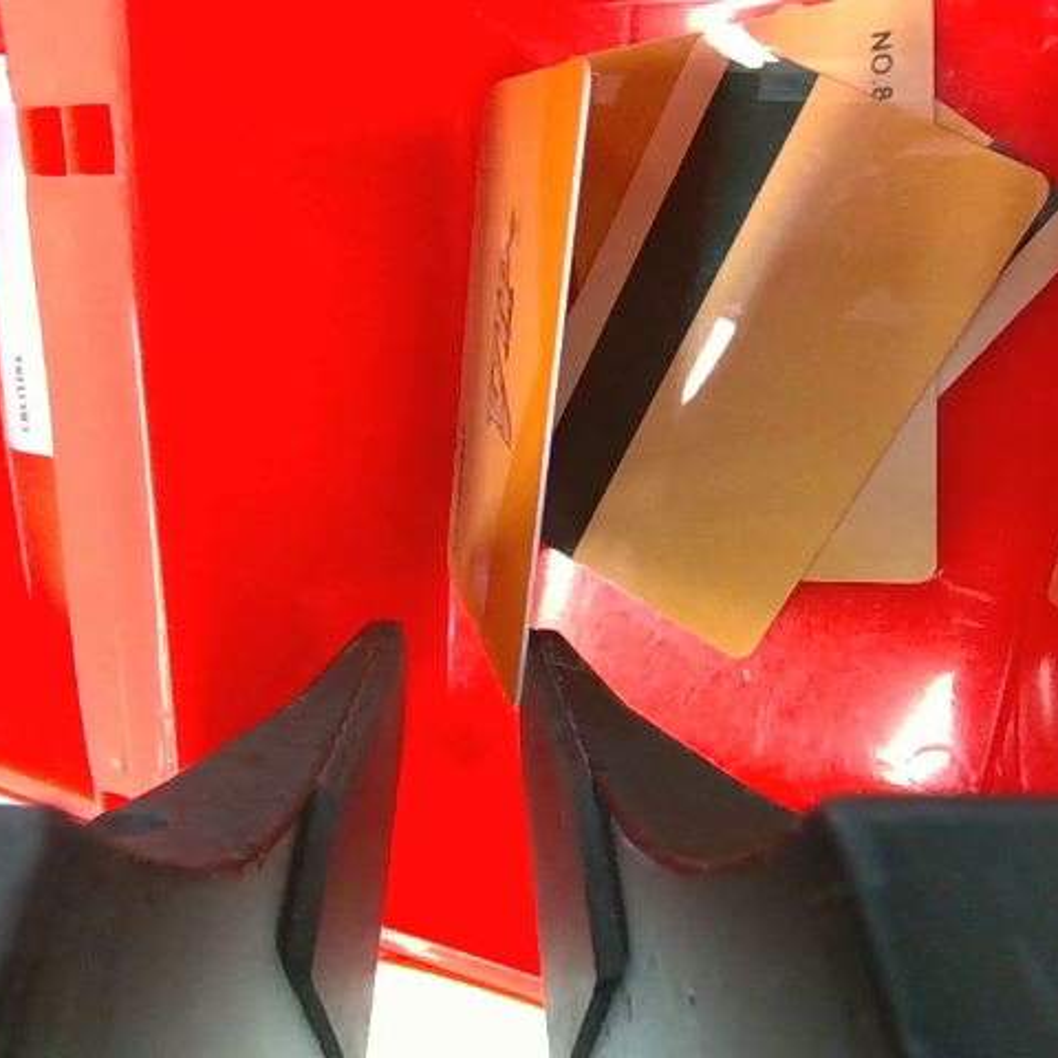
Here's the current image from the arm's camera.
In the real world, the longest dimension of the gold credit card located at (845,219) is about 8.4 centimetres.
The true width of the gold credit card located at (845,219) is 4.8 centimetres.
